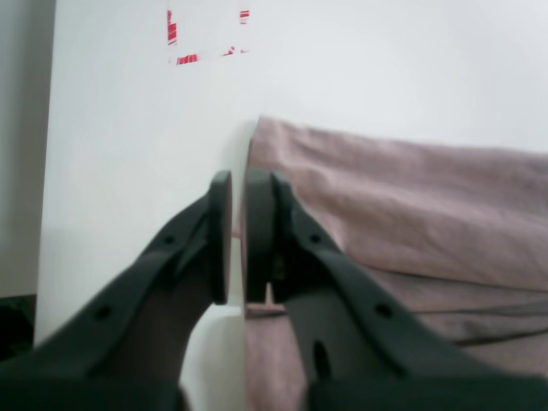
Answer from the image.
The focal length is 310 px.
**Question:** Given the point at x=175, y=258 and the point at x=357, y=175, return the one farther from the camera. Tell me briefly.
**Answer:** The more distant is the point at x=357, y=175.

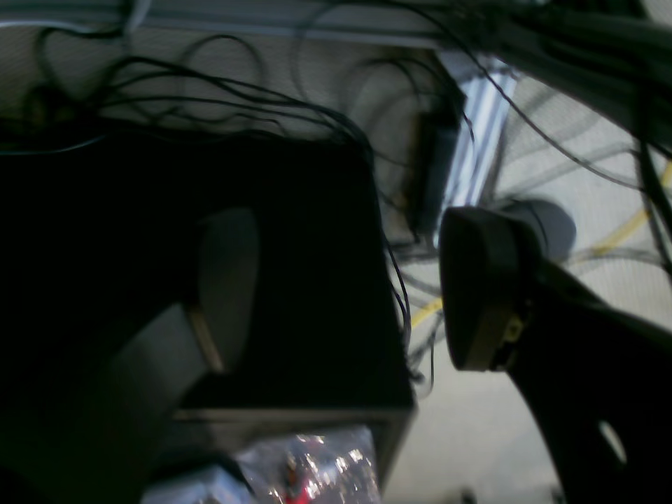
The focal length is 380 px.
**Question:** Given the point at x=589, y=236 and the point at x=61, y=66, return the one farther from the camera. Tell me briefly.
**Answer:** The more distant is the point at x=589, y=236.

